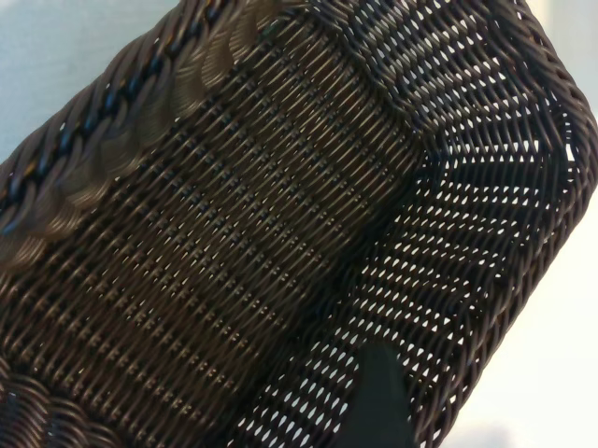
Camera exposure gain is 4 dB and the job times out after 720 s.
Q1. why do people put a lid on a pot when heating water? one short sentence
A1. A lid traps heat and steam, so the water boils faster.

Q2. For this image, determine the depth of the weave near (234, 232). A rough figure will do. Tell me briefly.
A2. About 26 cm.

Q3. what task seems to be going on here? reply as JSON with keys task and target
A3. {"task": "possibly reaching into or placing something in a container", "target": "empty dark woven basket"}

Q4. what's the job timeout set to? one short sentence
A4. The job times out after 720 s.

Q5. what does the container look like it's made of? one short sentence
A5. It looks like dark brown woven wicker, possibly synthetic rattan.

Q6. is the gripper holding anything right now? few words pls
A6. Nothing visible in its grip

